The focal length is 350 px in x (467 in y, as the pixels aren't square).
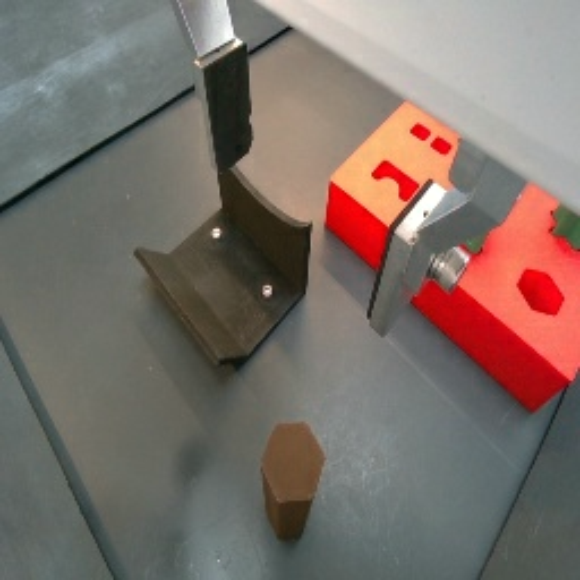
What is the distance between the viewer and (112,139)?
439 mm

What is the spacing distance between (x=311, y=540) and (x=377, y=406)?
0.311ft

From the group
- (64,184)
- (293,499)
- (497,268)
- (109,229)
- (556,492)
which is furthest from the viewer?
(64,184)

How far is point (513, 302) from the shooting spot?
280 millimetres

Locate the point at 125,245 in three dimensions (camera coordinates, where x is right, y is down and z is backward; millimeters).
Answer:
(-165, -34, -367)

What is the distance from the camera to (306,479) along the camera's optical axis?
174mm

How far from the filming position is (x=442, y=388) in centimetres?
30.1

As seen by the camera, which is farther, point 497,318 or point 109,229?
point 109,229

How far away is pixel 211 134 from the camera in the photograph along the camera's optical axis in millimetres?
153

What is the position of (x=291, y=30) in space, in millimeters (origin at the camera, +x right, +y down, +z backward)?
(12, -309, -558)

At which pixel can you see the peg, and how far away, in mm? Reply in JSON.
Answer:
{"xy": [374, 205], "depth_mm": 325}

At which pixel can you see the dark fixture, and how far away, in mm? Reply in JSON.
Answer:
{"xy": [227, 284], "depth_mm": 338}

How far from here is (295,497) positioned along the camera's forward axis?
0.170 meters

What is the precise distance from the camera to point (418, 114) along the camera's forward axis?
1.263 feet

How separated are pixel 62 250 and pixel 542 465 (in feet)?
1.492

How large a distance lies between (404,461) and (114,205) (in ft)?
1.153

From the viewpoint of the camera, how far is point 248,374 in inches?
12.05

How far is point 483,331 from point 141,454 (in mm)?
286
